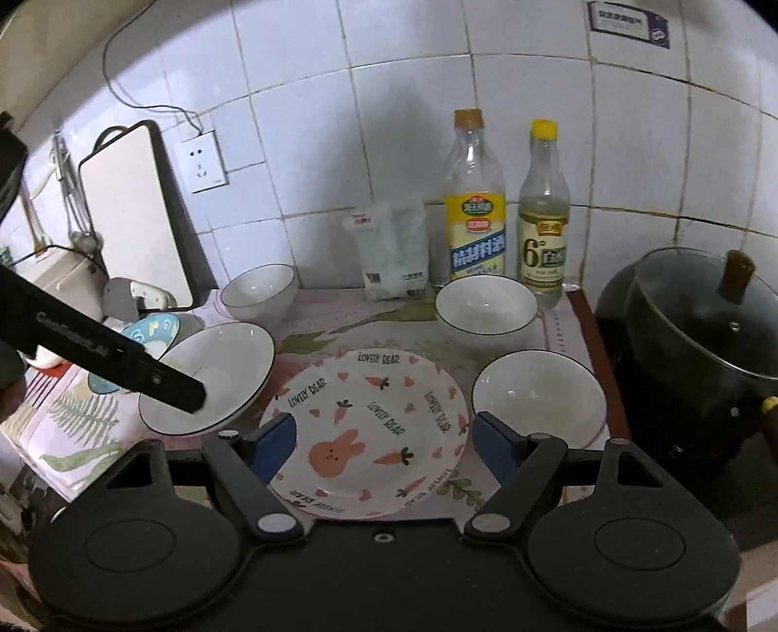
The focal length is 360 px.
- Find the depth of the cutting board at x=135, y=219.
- 525 millimeters
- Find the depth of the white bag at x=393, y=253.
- 476 millimeters
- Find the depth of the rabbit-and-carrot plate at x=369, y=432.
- 346 millimeters
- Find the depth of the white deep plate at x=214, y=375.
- 438 millimeters
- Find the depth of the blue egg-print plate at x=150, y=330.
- 552 millimeters
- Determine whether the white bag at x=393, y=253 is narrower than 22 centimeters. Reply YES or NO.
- YES
